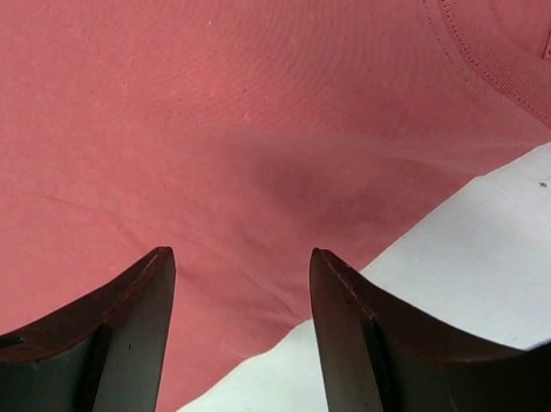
Query: Pick the nearer of the spot at (376, 205) and the collar at pixel (478, 42). Tell me briefly.
Result: The collar at pixel (478, 42), I think.
Query: Order the spot at (74, 280) and the spot at (61, 149) by distance to the camera: which is closest? Tell me briefly.
Result: The spot at (61, 149) is closer.
Query: Camera-wise, the spot at (318, 153) or the spot at (460, 343), which is closer? Tell me briefly.
Result: The spot at (460, 343) is nearer the lens.
Query: Looking at this photo, is the spot at (478, 29) farther from the camera than the spot at (192, 267)? (yes/no)
Result: No.
Query: How far is the spot at (74, 280) away from the collar at pixel (478, 42)? Tell me briefly.
Result: Close to 207 mm.
Query: What's the as-the-crow-flies distance from the spot at (318, 153) to the spot at (61, 149)? Tell me briefly.
Result: Best guess: 110 mm.
Query: Could you tell me how far apart the spot at (376, 205) and the spot at (192, 267) really are? Tell me briefly.
Result: My estimate is 90 mm.
